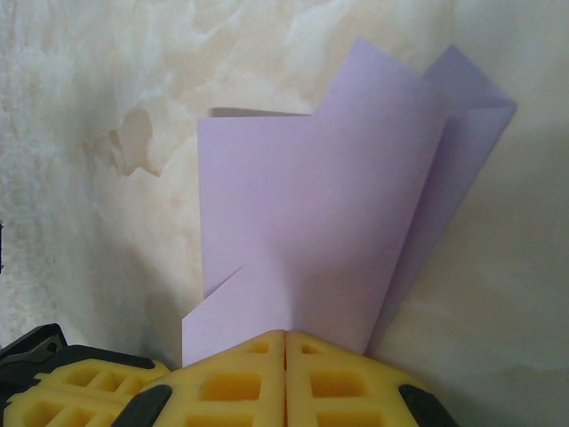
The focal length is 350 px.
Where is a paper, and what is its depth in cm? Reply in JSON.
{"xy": [308, 199], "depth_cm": 8.3}
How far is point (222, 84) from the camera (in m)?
0.10
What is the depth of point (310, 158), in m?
0.08
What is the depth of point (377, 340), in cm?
7.7
